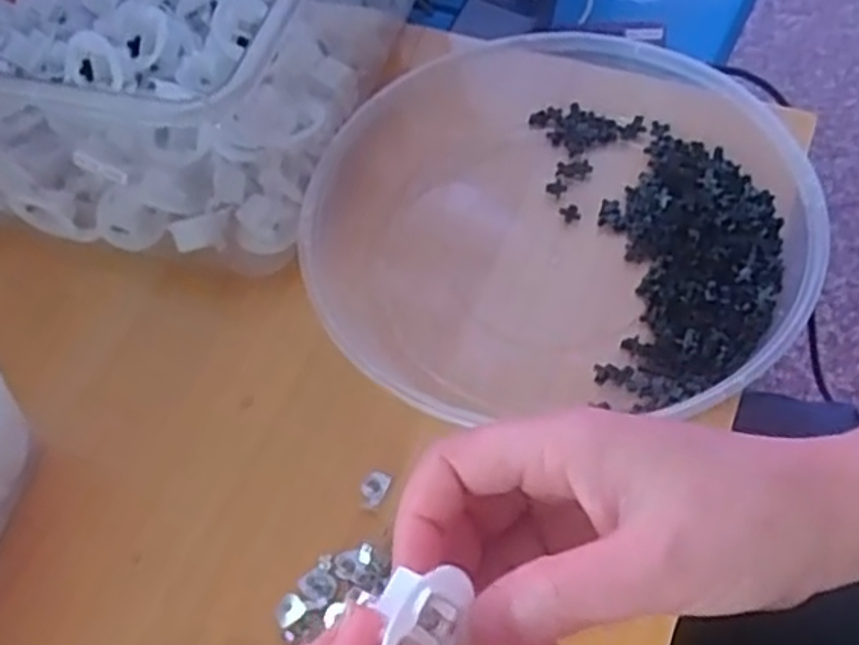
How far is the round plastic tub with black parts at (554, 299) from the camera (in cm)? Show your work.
Endpoints: (298, 233), (831, 233)
Real size: about 25.4 cm
Size in pixels = 831 - 298 = 533 px
Focal length: about 880 px
Distance = focal length * real size / size in pixels = 880 * 25.4 / 533 = 41.9 cm
